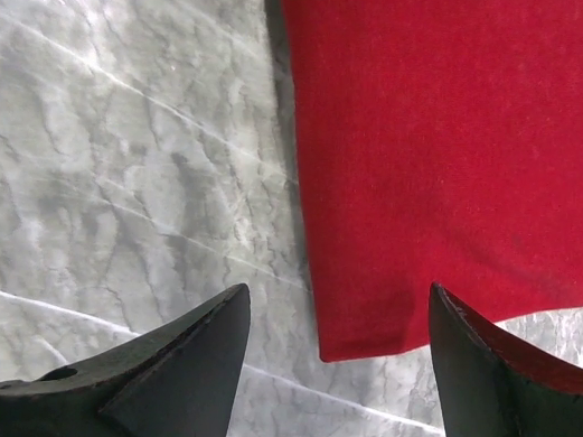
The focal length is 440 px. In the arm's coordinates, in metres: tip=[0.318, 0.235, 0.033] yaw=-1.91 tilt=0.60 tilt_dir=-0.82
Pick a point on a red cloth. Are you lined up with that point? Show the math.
Red cloth: pixel (498, 126)
Spot straight below the gripper: (325, 277)
Gap right in the picture ≈ 0.064 m
Gap up in the picture ≈ 0.053 m
Picture right, in the arm's axes = (cos(yaw), sin(yaw)) = (cos(-1.91), sin(-1.91)) = (-0.333, -0.943)
Picture up, in the arm's axes = (-sin(yaw), cos(yaw)) = (0.943, -0.333)
Move = gap right × picture right + gap up × picture up = 0.064 × (-0.333, -0.943) + 0.053 × (0.943, -0.333) = (0.029, -0.078) m
New position = tip + move = (0.318, 0.235) + (0.029, -0.078) = (0.347, 0.157) m
Distance to move = √(0.029² + (-0.078)²) = 0.083 m
Lined up (within 0.02 m)? 0.083 ≥ 0.02, so no
